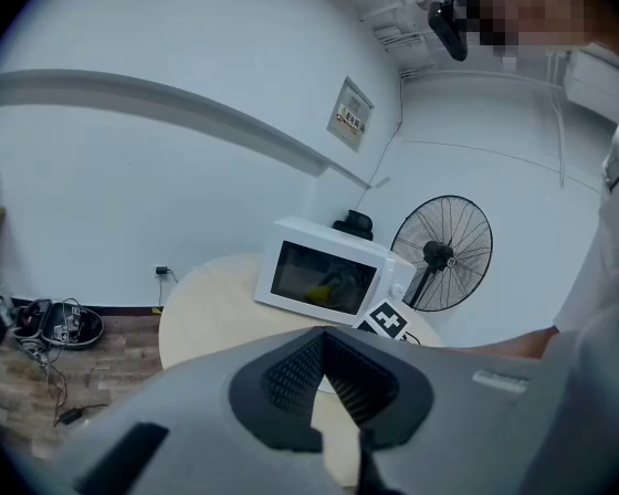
In this image, the depth of the spot at (260, 227) is roughly 131 cm.
Along the camera's viewing axis, the spot at (429, 328) is 60 cm out.
From the lens, the spot at (268, 270) is about 46 cm away.
From the viewpoint of this photo, the spot at (202, 350) is 28 cm away.
From the lens, the spot at (407, 111) is about 145 cm away.
